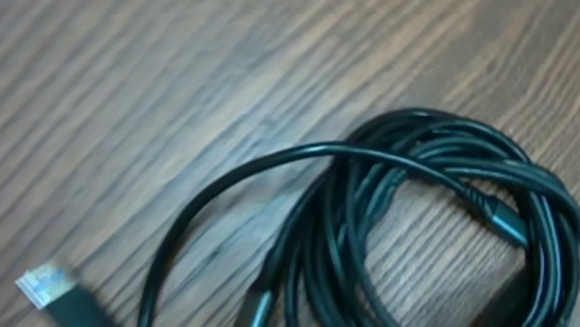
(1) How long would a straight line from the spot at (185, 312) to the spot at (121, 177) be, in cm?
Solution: The estimated distance from the spot at (121, 177) to the spot at (185, 312) is 5.6 cm.
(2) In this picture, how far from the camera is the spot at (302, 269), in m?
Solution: The distance between the lens and the spot at (302, 269) is 0.181 m.
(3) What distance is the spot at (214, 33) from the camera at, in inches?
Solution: The distance between the lens and the spot at (214, 33) is 8.5 in.
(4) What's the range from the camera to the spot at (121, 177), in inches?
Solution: Relative to the camera, the spot at (121, 177) sits at a depth of 7.9 in.
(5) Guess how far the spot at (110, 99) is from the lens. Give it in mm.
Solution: The spot at (110, 99) lies at roughly 209 mm from the camera.
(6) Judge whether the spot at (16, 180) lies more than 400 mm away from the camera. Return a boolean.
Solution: false
